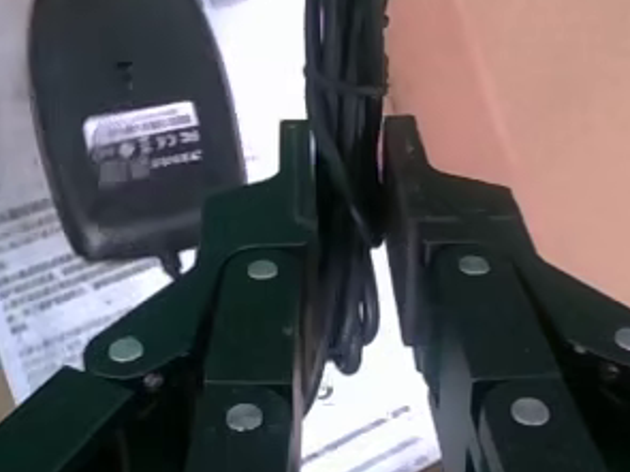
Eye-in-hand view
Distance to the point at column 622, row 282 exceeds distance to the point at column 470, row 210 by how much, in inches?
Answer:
by 7.8 inches
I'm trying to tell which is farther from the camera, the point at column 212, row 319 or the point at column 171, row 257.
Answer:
The point at column 171, row 257 lies farther out.
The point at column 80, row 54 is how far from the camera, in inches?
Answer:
About 11.5 inches.
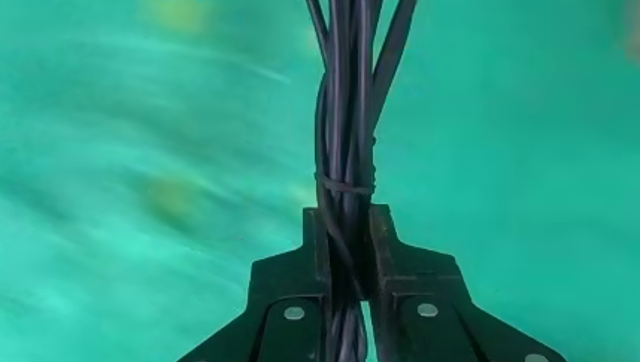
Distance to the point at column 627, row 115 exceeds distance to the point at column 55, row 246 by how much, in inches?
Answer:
by 2.6 inches
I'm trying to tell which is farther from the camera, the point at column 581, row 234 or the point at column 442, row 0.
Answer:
The point at column 581, row 234 lies farther out.
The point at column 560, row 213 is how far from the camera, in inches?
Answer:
About 11.2 inches.
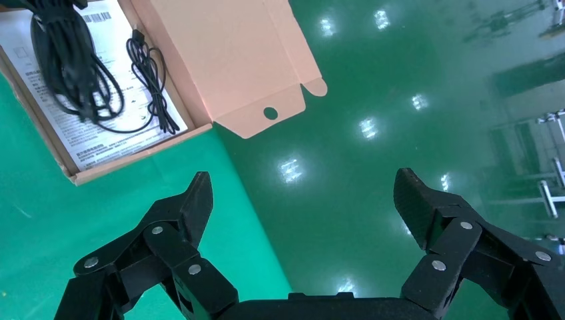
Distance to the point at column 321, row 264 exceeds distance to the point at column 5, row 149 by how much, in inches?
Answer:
by 9.3 inches
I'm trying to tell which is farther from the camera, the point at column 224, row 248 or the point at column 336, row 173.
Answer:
The point at column 336, row 173 lies farther out.
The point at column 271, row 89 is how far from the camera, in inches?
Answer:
About 18.5 inches.
